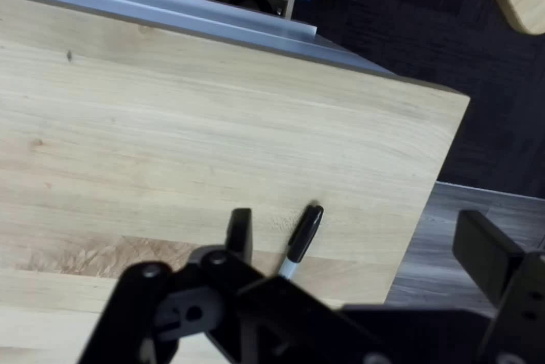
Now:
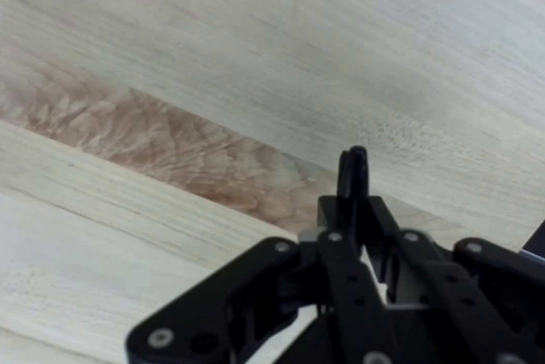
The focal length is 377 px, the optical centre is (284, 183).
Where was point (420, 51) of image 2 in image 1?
[296, 175]
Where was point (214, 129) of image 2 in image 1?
[181, 245]
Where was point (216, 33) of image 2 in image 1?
[168, 194]
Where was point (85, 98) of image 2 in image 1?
[95, 248]
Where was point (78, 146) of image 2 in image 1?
[97, 275]
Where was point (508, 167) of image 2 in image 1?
[373, 222]
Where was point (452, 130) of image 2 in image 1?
[331, 211]
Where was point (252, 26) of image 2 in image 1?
[189, 185]
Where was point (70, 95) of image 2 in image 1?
[85, 248]
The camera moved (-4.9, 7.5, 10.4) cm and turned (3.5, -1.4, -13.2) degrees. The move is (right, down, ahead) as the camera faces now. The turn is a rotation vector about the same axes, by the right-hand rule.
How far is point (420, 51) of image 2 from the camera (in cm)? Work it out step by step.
Match in image 1: (296, 175)
Lens distortion: small
Corrected for the turn = (296, 175) rotated by (-3.5, 1.4, 13.2) degrees = (304, 202)
Shift in y = 202 - 51 = 151 px
Pixels from centre = 202 - 183 = 19 px
Depth = (focal length * move down - pixels from centre * move ahead) / shift = (377 * 7.5 - 19 * 10.4) / 151 = (2827.5 - 197.6) / 151 = 2629.9 / 151 = 17.4 cm
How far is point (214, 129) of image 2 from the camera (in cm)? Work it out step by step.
Match in image 1: (181, 245)
Lens distortion: small
Corrected for the turn = (181, 245) rotated by (-3.5, 1.4, 13.2) degrees = (176, 244)
Shift in y = 244 - 129 = 115 px
Pixels from centre = 244 - 183 = 61 px
Depth = (focal length * move down - pixels from centre * move ahead) / shift = (377 * 7.5 - 61 * 10.4) / 115 = (2827.5 - 634.4) / 115 = 2193.1 / 115 = 19.1 cm
